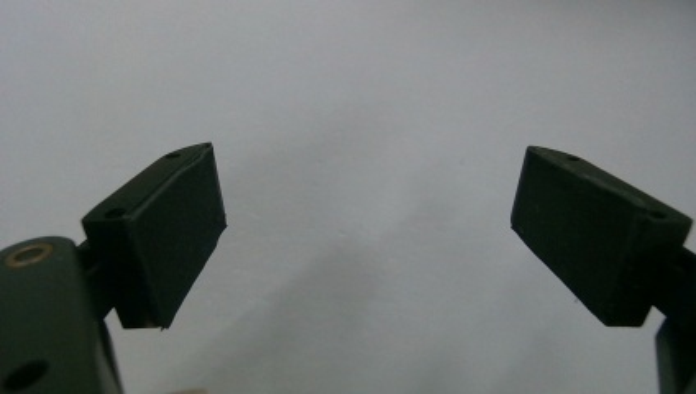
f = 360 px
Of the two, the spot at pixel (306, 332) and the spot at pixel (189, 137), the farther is the spot at pixel (189, 137).
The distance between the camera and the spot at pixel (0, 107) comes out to 18.7 centimetres.
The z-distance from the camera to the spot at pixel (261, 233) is 15.0 centimetres.
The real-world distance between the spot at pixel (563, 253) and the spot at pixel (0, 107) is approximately 26.2 centimetres.
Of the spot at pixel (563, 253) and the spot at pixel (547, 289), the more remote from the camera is the spot at pixel (547, 289).
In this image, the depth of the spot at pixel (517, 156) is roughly 16.7 centimetres.
